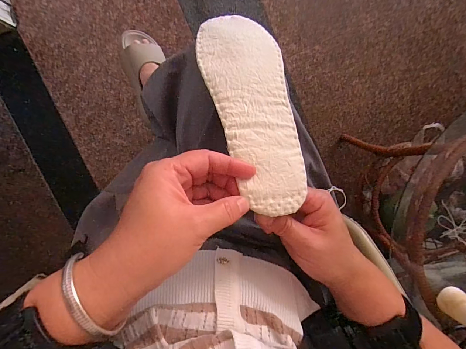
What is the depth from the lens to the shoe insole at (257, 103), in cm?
26.3
